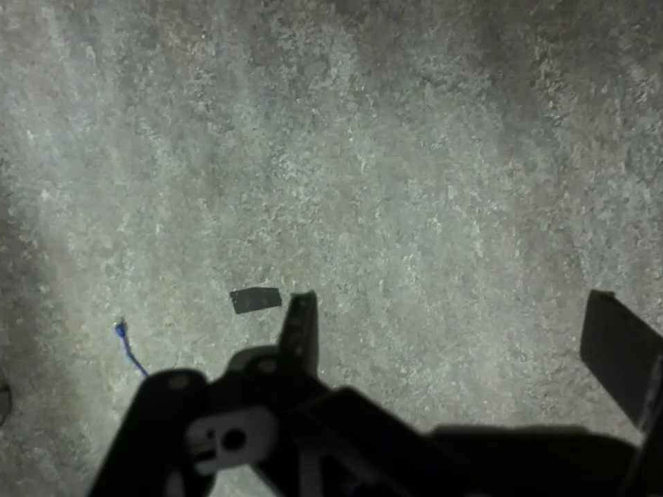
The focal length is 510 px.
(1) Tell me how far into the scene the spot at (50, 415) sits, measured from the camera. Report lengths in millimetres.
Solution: Approximately 1144 millimetres.
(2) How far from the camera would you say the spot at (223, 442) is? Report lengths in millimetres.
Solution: Looks like 114 millimetres.
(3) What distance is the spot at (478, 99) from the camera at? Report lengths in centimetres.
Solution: About 83.5 centimetres from the camera.
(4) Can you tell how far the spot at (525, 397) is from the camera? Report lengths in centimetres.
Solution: That's 99.5 centimetres.
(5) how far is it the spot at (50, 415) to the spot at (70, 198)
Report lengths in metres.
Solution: I get 0.510 metres.
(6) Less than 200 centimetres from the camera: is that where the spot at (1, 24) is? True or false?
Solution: True.
